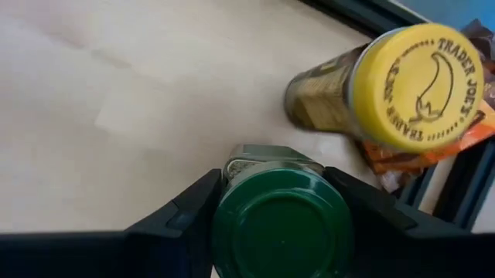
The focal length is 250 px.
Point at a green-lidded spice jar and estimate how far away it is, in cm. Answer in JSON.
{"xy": [282, 227], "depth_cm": 6.9}
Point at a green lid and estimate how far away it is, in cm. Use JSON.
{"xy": [231, 231], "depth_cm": 7.0}
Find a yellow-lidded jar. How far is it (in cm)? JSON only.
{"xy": [402, 85], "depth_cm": 9.3}
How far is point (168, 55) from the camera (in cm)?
18.1
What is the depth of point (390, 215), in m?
0.064
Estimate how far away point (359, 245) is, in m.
0.077
